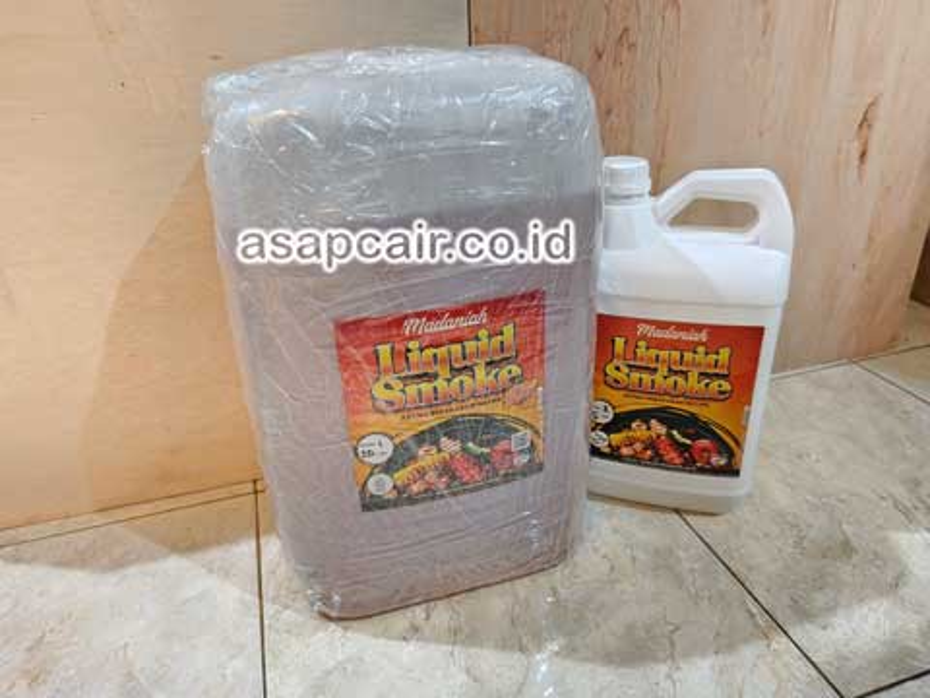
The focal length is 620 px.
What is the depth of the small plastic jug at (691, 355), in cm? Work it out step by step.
Edge pixels: (709, 168), (691, 512)
Actual size: about 34.0 cm
Size in pixels = sqrt((709 - 691)^2 + (512 - 168)^2) = 344 px
Distance from the camera = focal length * actual size / size in pixels = 620 * 34.0 / 344 = 61.3 cm
